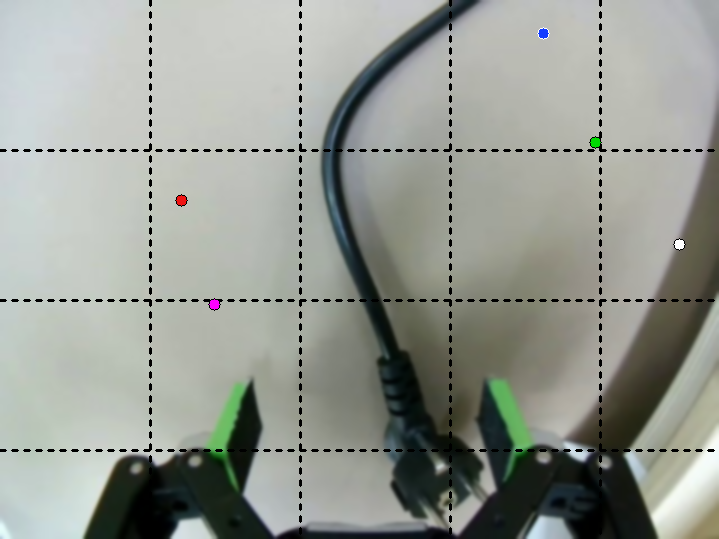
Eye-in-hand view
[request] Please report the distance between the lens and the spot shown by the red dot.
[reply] Estimated at 140 mm.
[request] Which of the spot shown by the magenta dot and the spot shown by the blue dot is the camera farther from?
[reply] It would be the spot shown by the magenta dot.
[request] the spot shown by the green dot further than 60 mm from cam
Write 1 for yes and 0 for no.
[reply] 1
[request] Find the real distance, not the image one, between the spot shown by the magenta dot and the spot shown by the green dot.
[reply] It comes to 156 mm.
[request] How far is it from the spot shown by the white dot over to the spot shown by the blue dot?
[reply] Around 100 mm, point to point.
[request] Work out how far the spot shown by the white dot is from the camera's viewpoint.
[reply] About 133 mm from the camera.
